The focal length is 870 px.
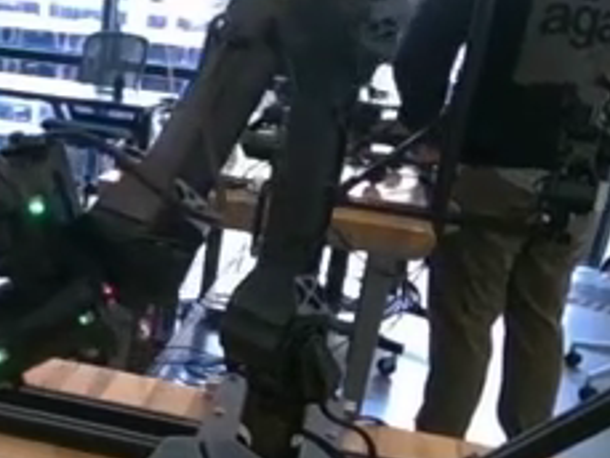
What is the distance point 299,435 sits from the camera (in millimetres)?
759

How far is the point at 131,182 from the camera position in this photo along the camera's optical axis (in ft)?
1.913

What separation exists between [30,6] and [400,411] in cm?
281.7

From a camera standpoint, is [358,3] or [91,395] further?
[91,395]

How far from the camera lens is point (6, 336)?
509 millimetres

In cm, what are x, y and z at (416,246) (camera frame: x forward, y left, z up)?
(218.4, -25.7, -4.7)

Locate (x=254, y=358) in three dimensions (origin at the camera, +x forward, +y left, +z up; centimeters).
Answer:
(71.0, 4.2, -10.6)

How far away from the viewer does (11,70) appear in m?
4.473

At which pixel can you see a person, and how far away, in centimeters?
(547,139), 210.8 centimeters

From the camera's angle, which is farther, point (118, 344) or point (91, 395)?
point (91, 395)

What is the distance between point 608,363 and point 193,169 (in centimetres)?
341.2

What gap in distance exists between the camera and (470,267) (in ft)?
7.562

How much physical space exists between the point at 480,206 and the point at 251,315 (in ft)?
5.225

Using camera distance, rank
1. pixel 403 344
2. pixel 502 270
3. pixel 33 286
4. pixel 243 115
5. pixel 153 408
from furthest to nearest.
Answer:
pixel 403 344 → pixel 502 270 → pixel 153 408 → pixel 243 115 → pixel 33 286

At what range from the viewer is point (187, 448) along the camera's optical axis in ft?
0.324

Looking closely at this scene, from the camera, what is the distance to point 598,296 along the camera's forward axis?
376.4cm

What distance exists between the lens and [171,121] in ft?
2.003

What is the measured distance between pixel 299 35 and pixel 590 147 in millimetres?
1538
